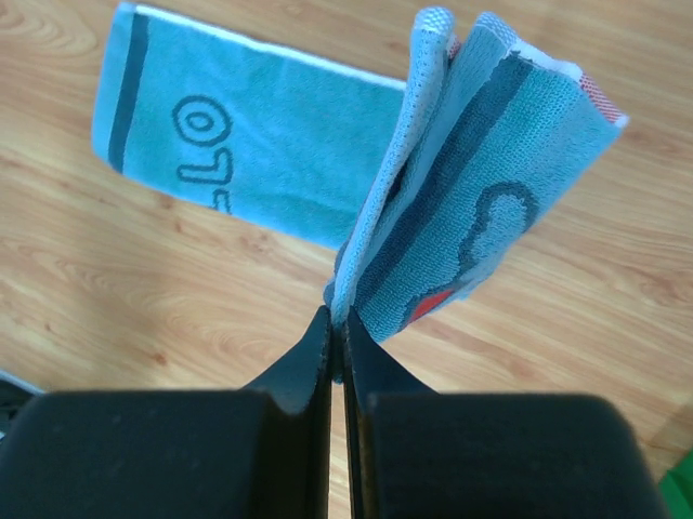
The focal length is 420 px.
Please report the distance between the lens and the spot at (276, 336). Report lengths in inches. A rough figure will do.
Approx. 14 in

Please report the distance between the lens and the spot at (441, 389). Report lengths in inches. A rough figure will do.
Approx. 14 in

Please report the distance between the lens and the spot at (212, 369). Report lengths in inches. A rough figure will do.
Approx. 16 in

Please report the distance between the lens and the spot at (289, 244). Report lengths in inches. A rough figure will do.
Approx. 13 in

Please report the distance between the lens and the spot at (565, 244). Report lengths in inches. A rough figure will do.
Approx. 11 in

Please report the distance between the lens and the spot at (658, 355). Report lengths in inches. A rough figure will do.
Approx. 12 in

